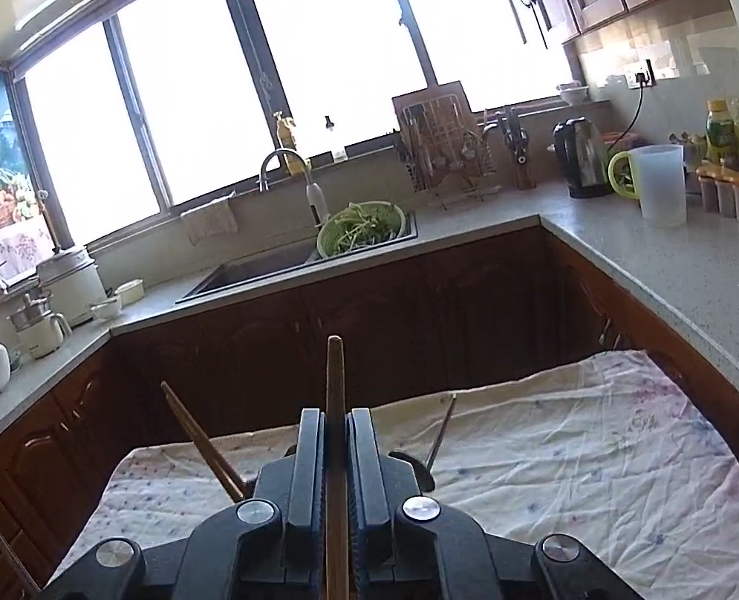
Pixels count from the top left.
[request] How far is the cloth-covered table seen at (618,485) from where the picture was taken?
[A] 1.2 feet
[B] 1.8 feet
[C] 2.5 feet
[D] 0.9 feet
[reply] [A] 1.2 feet
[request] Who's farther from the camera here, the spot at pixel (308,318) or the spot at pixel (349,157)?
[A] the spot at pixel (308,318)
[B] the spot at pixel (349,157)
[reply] [B] the spot at pixel (349,157)
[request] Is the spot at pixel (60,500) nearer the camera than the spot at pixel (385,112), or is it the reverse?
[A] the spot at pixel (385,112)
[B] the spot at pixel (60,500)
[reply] [B] the spot at pixel (60,500)
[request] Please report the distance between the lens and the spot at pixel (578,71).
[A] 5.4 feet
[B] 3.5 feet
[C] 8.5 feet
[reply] [A] 5.4 feet
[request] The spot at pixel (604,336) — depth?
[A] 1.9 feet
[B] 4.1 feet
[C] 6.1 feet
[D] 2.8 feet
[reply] [D] 2.8 feet
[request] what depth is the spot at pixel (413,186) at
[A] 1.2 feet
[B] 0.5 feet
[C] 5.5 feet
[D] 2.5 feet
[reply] [C] 5.5 feet
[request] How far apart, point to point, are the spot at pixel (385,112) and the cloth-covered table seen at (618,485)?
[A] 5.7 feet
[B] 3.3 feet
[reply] [A] 5.7 feet
